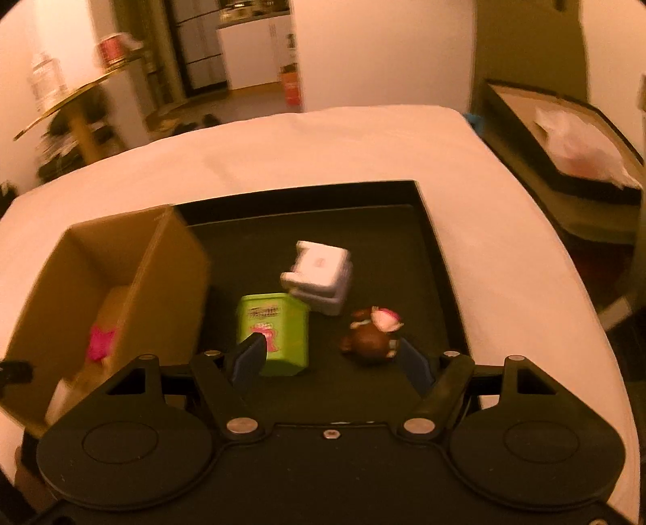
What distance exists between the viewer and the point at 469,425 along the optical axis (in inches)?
2.10

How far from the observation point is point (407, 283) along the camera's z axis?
0.257m

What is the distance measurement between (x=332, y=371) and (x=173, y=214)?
0.548 feet

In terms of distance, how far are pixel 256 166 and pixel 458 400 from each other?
441mm

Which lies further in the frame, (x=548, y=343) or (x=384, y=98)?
(x=384, y=98)

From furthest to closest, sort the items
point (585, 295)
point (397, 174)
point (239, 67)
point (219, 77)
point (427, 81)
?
point (219, 77), point (239, 67), point (427, 81), point (397, 174), point (585, 295)

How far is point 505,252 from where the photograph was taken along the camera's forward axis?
27.1 cm

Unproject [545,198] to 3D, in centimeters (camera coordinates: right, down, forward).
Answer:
(31.6, -10.5, 35.8)

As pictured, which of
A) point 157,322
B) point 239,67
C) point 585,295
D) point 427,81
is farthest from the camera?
point 239,67

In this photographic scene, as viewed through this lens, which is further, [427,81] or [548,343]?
[427,81]

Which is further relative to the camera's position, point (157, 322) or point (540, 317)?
point (540, 317)

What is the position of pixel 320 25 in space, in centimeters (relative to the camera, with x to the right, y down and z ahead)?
(-5.6, -111.6, 104.8)

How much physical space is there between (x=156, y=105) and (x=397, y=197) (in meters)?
3.211

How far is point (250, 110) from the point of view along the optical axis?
193.5 cm

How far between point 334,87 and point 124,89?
1261mm

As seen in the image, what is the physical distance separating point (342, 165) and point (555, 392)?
391 mm

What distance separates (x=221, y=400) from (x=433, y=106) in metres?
0.659

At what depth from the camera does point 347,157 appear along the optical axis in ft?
1.386

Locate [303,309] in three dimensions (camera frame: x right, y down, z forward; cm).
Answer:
(-2.1, 2.9, 21.3)

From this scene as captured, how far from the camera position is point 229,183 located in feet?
1.340

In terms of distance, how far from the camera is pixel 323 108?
4.569ft

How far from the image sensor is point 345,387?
0.203m

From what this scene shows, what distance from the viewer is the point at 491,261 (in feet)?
0.867
